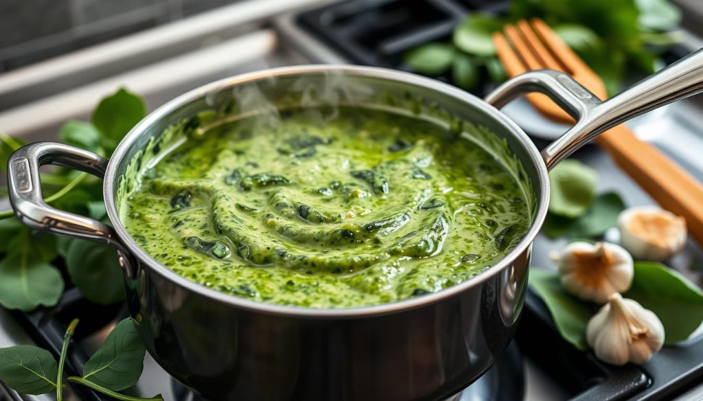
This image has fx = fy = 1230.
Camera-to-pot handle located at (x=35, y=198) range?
561 millimetres

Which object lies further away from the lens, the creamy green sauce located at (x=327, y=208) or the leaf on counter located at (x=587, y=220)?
the leaf on counter

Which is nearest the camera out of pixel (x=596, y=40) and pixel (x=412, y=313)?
pixel (x=412, y=313)

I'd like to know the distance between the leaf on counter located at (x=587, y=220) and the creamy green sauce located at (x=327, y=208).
186 millimetres

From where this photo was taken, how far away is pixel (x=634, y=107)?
609 millimetres

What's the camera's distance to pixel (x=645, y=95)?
607 millimetres

